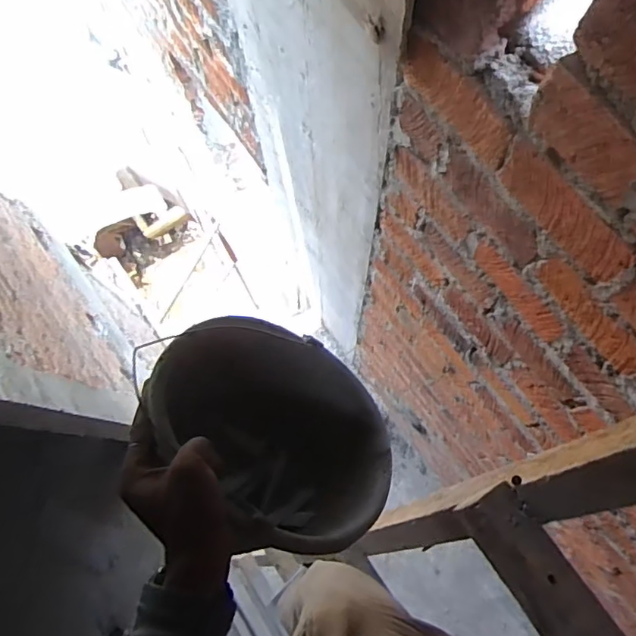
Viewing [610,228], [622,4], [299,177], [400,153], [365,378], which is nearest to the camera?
[622,4]

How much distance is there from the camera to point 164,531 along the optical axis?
421 millimetres

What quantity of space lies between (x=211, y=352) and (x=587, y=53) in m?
0.467

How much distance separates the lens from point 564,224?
2.268 feet

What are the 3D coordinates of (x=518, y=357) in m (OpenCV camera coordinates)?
(0.395, 0.078, 1.074)

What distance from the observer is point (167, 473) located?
430 mm

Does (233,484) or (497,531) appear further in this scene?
(233,484)

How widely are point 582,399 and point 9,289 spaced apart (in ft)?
6.996

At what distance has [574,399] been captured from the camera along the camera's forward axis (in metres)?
0.982

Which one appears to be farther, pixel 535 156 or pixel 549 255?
pixel 549 255

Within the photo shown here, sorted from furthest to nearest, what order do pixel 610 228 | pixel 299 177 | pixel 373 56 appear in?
pixel 299 177 > pixel 373 56 > pixel 610 228

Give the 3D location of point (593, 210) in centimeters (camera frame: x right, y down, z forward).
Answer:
(31.9, -12.4, 62.6)

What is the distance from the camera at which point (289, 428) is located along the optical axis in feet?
2.079

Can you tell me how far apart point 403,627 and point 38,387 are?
163.8 cm

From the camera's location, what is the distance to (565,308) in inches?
31.89

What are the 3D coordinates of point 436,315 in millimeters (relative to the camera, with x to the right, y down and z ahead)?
(287, -5, 1330)

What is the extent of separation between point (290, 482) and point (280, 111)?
1091 millimetres

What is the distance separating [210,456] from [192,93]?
8.073 feet

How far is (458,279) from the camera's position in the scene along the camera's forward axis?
1088mm

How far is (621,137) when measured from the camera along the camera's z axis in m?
0.536

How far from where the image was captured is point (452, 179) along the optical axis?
0.865 metres

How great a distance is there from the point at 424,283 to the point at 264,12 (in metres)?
0.654

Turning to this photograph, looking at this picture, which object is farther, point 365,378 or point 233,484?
point 365,378
